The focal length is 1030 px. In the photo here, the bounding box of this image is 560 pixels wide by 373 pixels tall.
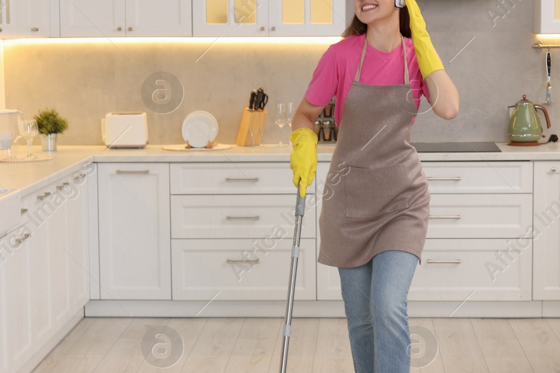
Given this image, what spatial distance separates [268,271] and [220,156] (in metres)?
0.59

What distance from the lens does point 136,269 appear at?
195 inches

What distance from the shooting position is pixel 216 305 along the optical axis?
500 cm

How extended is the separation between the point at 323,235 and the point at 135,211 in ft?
6.41

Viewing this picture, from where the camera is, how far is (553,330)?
4.74 m

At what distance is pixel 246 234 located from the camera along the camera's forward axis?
490cm

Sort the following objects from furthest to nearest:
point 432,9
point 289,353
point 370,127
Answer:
1. point 432,9
2. point 289,353
3. point 370,127

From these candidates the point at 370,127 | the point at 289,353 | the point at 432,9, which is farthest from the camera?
the point at 432,9

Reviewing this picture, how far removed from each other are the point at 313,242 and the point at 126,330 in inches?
38.3

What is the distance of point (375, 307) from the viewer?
9.68 ft

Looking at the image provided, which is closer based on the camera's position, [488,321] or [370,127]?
[370,127]

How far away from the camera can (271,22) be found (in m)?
5.04

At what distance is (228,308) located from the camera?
5001 millimetres

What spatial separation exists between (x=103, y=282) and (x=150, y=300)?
0.24 meters

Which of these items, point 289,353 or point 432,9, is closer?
point 289,353

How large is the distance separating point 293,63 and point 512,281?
5.18 feet

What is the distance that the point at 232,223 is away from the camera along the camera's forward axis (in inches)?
193

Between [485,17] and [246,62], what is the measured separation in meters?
1.25

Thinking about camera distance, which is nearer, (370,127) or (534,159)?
(370,127)

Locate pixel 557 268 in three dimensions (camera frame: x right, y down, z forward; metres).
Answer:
(1.31, 0.39, 4.84)

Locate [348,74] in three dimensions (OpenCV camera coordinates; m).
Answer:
(0.20, -0.33, 3.05)

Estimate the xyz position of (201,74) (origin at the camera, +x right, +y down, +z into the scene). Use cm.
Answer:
(-41, -58, 537)

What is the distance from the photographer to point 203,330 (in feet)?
15.7
